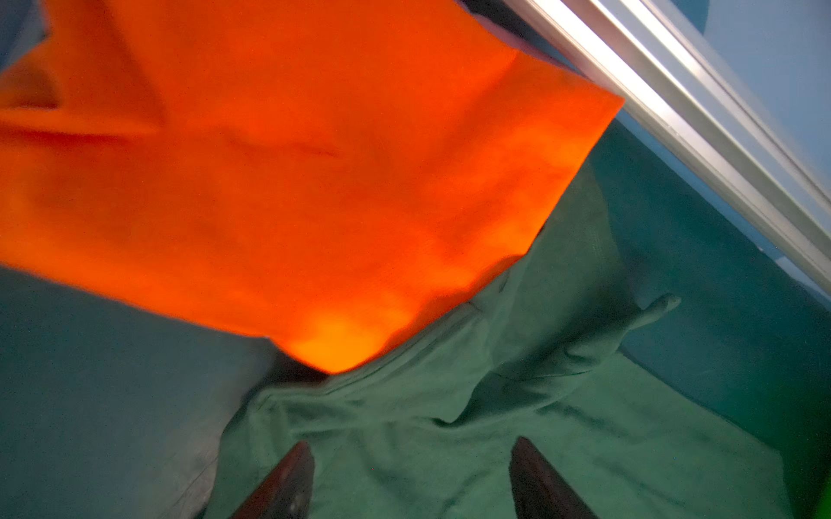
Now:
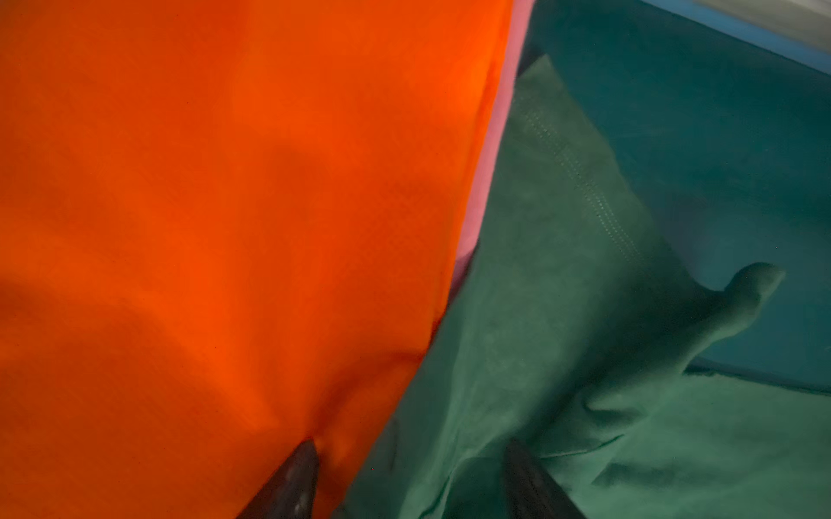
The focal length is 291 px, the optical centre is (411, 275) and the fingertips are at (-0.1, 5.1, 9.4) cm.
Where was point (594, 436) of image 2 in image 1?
[569, 368]
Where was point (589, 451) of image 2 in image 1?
[565, 375]
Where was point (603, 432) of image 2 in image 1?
[574, 367]
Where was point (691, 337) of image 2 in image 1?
[628, 322]
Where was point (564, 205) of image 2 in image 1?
[575, 230]
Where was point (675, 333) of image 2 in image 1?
[621, 319]
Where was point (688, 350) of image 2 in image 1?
[626, 327]
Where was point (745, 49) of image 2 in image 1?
[682, 183]
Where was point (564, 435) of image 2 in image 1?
[551, 365]
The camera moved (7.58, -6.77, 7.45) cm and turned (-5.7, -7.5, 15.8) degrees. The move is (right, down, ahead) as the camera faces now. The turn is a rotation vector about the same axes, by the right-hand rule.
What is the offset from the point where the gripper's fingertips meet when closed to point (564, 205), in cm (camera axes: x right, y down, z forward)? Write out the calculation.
Same point in image 1: (575, 230)
Lens distortion: small
Corrected for the turn = (575, 230) rotated by (5.7, 7.5, -15.8) degrees = (609, 141)
Parallax in y = 141 - 205 = -64 px
Pixels from centre = 141 - 275 = -134 px
Depth = (focal length * move down - pixels from centre * move ahead) / parallax = (291 * (-6.77) - (-134) * 7.45) / (-64) = (-1970.07 - (-998.3)) / (-64) = -971.77 / (-64) = 15.2 cm
Right of the camera: about 8.0 cm
Down from the camera: about -3.4 cm
Offset = (right, down, depth) - fingertips = (8.0, -3.4, 15.2) - (-0.1, 5.1, 9.4) = (8.1, -8.5, 5.8) cm
Between the fingers? no
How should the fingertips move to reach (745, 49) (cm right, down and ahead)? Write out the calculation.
Same point in image 1: (682, 183)
Lens distortion: small, but non-square pixels can throw off triangulation
Depth by eye: about 15.8 cm
Right of the camera: about 18.1 cm
Down from the camera: about -11.5 cm
Offset = (right, down, depth) - fingertips = (18.1, -11.5, 15.8) - (-0.1, 5.1, 9.4) = (18.2, -16.6, 6.4) cm
Between the fingers? no
